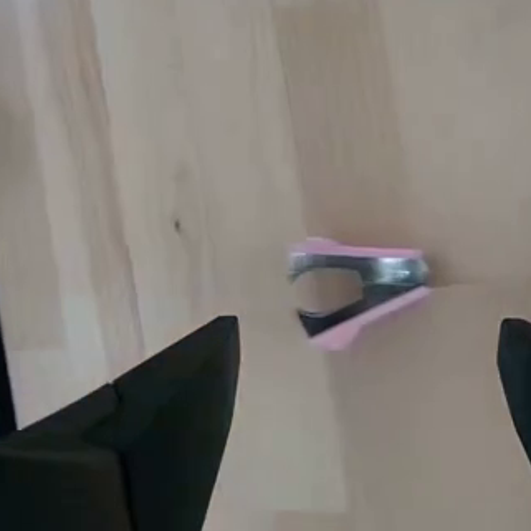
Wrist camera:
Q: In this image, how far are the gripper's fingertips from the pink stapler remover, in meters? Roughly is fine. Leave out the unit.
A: 0.11
